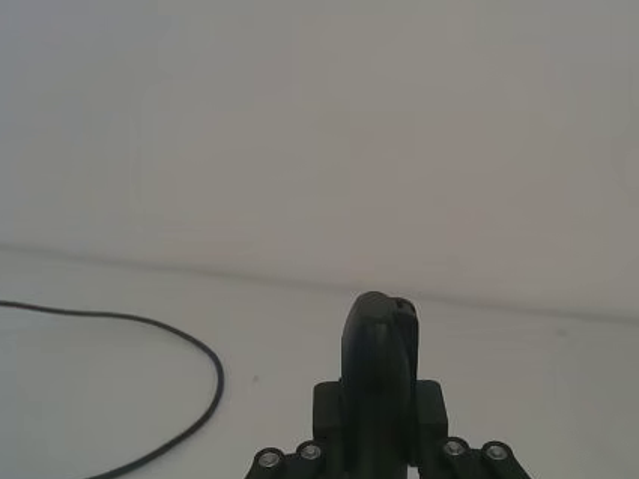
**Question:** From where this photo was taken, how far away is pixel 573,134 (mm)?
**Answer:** I'd estimate 478 millimetres.

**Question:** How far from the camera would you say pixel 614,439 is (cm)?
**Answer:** The camera is 35 centimetres from pixel 614,439.

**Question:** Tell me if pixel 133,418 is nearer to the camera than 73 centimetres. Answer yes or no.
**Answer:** Yes

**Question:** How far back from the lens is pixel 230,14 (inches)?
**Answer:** Pixel 230,14 sits about 20 inches away.

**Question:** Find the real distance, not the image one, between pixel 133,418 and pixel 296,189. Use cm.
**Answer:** Best guess: 26 centimetres.

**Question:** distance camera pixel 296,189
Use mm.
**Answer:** Pixel 296,189 sits about 565 millimetres away.

